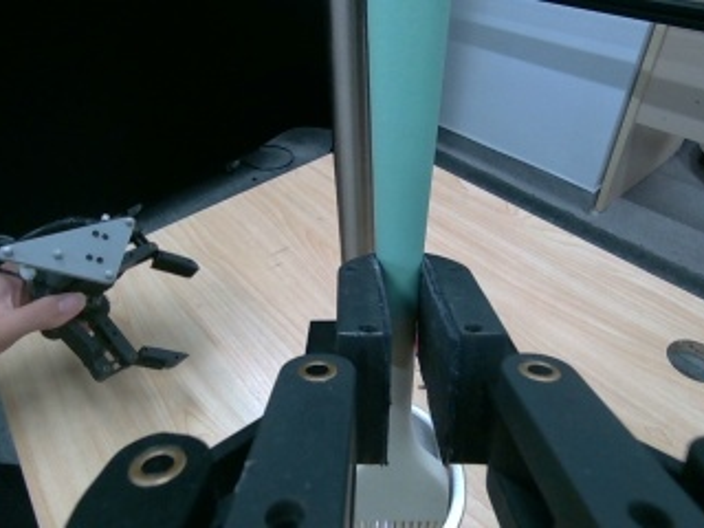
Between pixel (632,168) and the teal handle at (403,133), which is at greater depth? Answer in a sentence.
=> In terms of distance to the camera, between pixel (632,168) and the teal handle at (403,133) the larger belongs to pixel (632,168).
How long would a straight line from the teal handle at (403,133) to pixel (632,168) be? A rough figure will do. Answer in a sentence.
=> A straight line from the teal handle at (403,133) to pixel (632,168) would be 1812 millimetres long.
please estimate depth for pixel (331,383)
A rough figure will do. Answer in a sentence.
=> The distance between the lens and pixel (331,383) is 66 millimetres.
